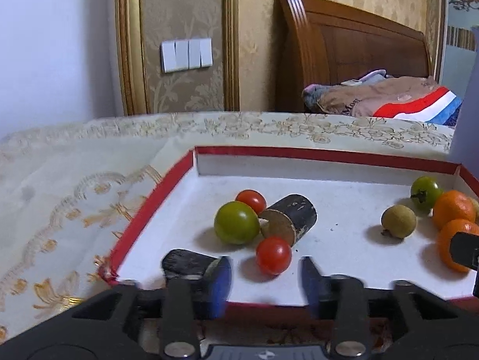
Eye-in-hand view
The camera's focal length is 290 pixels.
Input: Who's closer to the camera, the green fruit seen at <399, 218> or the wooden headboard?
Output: green fruit
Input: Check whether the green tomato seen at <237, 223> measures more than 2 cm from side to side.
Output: Yes.
